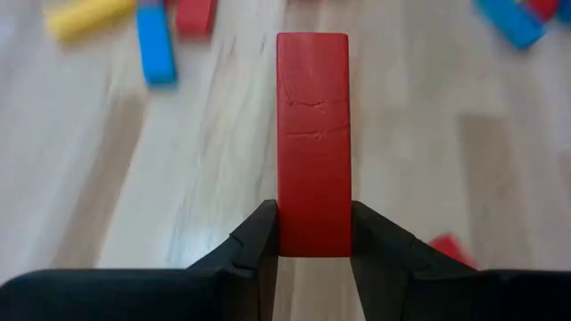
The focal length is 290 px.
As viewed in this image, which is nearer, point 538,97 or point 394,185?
point 394,185

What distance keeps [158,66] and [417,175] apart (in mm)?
226

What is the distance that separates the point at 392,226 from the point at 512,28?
1.047 ft

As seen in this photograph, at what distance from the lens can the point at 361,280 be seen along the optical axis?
8.6 cm

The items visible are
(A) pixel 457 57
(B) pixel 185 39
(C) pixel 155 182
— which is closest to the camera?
(C) pixel 155 182

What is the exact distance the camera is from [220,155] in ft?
0.733

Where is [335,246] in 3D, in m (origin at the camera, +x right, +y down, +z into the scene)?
(0.015, 0.027, 0.093)

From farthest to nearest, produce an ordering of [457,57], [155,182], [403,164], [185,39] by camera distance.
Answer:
1. [457,57]
2. [185,39]
3. [403,164]
4. [155,182]

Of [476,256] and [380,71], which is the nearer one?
[476,256]

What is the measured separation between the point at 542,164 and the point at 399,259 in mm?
266

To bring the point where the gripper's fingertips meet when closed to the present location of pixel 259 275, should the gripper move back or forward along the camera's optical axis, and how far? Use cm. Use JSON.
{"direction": "back", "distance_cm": 5.1}

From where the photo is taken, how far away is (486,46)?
0.289 m

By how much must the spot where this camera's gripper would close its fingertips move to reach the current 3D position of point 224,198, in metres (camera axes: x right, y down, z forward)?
(-0.057, 0.007, 0.102)

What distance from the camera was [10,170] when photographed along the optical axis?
205 mm

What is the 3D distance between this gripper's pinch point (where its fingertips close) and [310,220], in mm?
17

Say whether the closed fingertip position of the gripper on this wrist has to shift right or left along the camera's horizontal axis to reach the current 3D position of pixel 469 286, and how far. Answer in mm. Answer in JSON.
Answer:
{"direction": "right", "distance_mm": 17}

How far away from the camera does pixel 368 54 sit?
272mm

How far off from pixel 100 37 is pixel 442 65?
0.316 metres

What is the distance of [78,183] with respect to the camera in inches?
8.11

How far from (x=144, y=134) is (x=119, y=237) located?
3.11 inches

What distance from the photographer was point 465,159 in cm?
24.1

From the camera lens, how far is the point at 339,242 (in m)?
0.093

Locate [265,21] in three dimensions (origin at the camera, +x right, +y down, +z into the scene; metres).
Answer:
(-0.022, -0.136, 0.276)

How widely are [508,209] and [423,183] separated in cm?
7.1

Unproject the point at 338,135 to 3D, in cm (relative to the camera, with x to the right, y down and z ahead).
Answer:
(1.6, -0.9, 9.5)

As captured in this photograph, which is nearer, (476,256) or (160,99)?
(476,256)

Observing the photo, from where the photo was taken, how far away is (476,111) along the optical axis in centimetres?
25.9
